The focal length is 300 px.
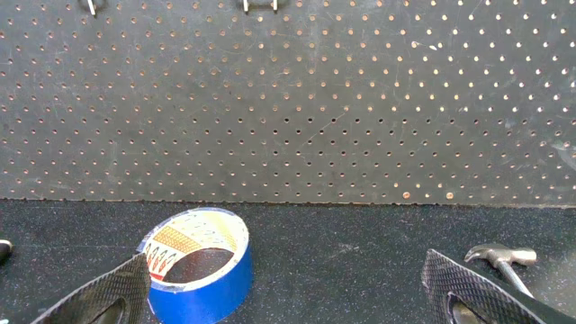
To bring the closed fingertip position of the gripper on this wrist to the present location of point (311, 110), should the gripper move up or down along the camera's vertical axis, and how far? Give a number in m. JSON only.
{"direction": "up", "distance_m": 0.089}

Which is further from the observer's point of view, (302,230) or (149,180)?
(149,180)

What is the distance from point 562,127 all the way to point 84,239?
0.529 meters

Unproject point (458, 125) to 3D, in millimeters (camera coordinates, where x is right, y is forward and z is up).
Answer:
(186, 317, 43)

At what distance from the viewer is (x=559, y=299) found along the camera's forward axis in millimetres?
248

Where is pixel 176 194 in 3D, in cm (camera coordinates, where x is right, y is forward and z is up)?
(-13.6, 36.5, -3.7)

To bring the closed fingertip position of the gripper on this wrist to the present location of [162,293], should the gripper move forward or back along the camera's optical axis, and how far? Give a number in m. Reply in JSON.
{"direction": "forward", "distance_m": 0.111}

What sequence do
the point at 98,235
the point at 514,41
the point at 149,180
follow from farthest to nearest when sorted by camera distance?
the point at 149,180 > the point at 98,235 > the point at 514,41

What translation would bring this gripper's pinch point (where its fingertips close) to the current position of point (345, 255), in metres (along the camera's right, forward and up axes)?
(0.058, 0.192, -0.059)

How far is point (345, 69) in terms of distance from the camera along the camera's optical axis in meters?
0.302

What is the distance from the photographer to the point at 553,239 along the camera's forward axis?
0.305 meters

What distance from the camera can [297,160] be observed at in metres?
0.340

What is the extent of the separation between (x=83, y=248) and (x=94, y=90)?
0.170 metres

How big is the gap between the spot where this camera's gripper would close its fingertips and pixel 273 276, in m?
0.187

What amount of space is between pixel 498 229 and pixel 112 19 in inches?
18.14

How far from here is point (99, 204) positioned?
36.7cm

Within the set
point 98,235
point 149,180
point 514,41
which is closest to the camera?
point 514,41

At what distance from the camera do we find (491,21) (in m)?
0.279

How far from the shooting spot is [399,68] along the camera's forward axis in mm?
299

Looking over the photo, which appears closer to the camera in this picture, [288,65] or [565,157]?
[288,65]

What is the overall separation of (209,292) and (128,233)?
0.523ft

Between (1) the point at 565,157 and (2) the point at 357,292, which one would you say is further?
(1) the point at 565,157

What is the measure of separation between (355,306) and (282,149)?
175 mm

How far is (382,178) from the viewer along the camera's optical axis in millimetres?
343

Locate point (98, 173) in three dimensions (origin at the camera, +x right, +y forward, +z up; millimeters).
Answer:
(-230, 359, -10)

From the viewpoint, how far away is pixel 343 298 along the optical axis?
251mm

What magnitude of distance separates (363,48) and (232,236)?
0.737 feet
